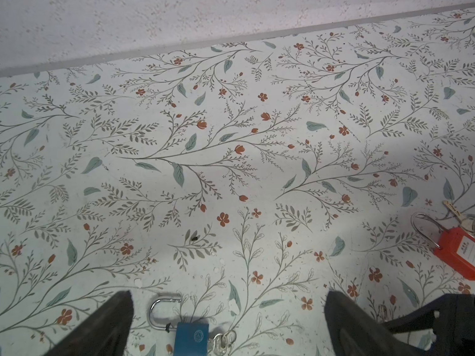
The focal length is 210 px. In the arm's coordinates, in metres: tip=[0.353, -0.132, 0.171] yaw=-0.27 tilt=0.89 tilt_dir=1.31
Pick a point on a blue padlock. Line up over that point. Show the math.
Blue padlock: at (190, 342)
Where the gripper would land: (227, 291)
Gap right in the picture: about -0.039 m
Gap up in the picture: about -0.044 m
Picture right, in the arm's axes = (cos(yaw), sin(yaw)) = (cos(-0.27), sin(-0.27)) = (0.964, -0.267)
Picture up, in the arm's axes = (-sin(yaw), cos(yaw)) = (0.267, 0.964)
Move = gap right * picture right + gap up * picture up = -0.039 * (0.964, -0.267) + (-0.044) * (0.267, 0.964) = (-0.049, -0.032) m
Goal = tip + move = (0.353, -0.132) + (-0.049, -0.032) = (0.304, -0.164) m
Distance to move = sqrt((-0.049)^2 + (-0.032)^2) = 0.059 m
Lined up before moving (within 0.02 m)? 0.059 >= 0.02, so no
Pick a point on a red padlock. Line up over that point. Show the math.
Red padlock: at (464, 257)
Where the gripper would land: (227, 291)
Gap right in the picture: about 0.279 m
Gap up in the picture: about 0.034 m
Picture right, in the arm's axes = (cos(yaw), sin(yaw)) = (cos(-0.27), sin(-0.27)) = (0.964, -0.267)
Picture up, in the arm's axes = (-sin(yaw), cos(yaw)) = (0.267, 0.964)
Move = gap right * picture right + gap up * picture up = 0.279 * (0.964, -0.267) + 0.034 * (0.267, 0.964) = (0.278, -0.042) m
Goal = tip + move = (0.353, -0.132) + (0.278, -0.042) = (0.631, -0.174) m
Distance to move = sqrt(0.278^2 + (-0.042)^2) = 0.281 m
Lined up before moving (within 0.02 m)? 0.281 >= 0.02, so no
